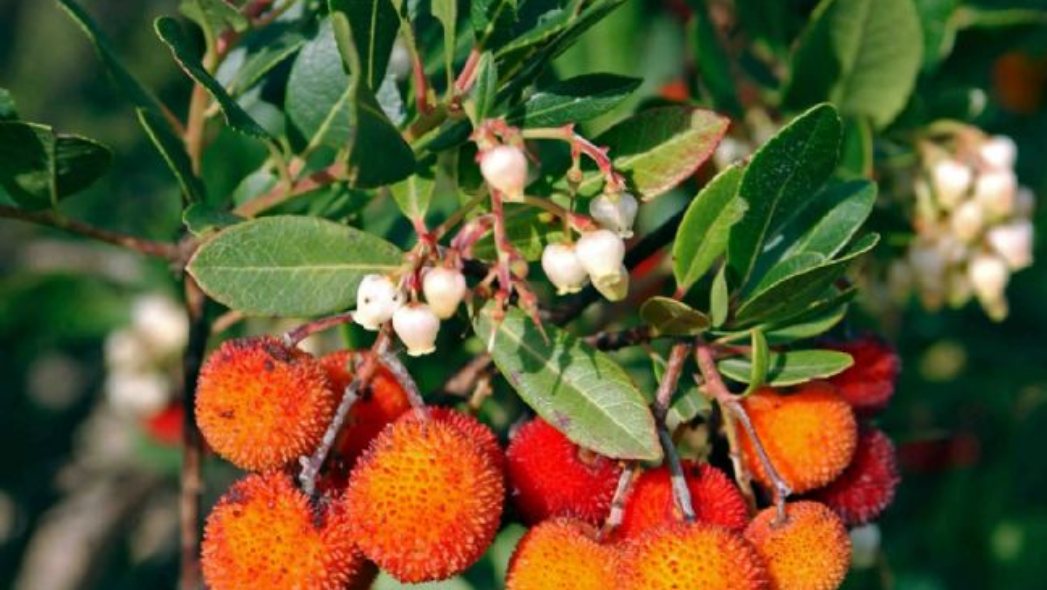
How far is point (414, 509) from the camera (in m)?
0.276
